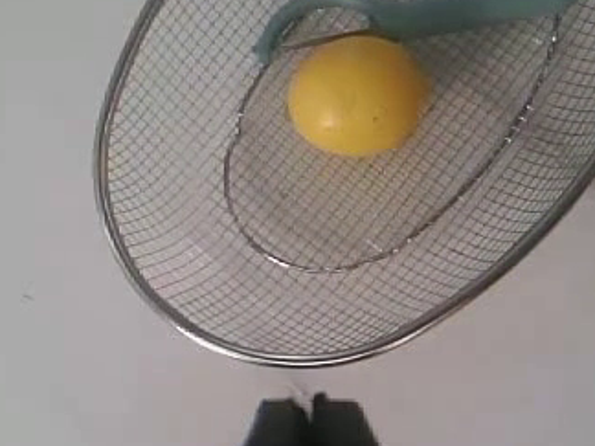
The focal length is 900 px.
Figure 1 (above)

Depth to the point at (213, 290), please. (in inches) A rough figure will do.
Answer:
18 inches
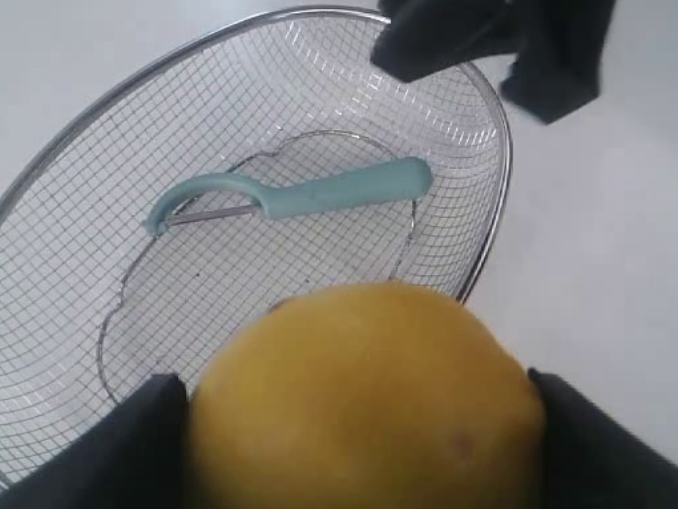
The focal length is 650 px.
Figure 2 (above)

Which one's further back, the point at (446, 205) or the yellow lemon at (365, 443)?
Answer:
the point at (446, 205)
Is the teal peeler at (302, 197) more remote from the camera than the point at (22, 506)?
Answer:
yes
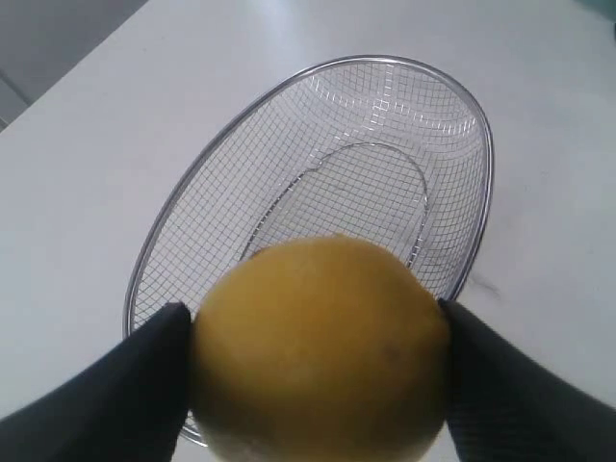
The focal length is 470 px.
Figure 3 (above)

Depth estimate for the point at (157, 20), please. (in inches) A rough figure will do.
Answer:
22 inches
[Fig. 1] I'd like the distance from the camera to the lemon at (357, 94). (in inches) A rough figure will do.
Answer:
16 inches
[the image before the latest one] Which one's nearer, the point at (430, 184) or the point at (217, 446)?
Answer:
the point at (217, 446)
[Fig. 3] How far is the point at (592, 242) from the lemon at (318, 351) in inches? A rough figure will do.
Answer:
12 inches
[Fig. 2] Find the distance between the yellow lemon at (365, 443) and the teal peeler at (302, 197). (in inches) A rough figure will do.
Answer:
11 inches
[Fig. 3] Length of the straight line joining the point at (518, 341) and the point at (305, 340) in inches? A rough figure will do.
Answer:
10 inches
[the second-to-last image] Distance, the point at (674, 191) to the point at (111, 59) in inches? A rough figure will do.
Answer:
14 inches
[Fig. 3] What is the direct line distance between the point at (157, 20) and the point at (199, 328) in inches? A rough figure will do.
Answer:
21 inches
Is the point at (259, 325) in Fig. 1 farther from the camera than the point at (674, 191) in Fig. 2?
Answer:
yes
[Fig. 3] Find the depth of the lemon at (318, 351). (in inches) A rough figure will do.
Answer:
4 inches
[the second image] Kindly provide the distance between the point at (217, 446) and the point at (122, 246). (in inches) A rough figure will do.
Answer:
11 inches
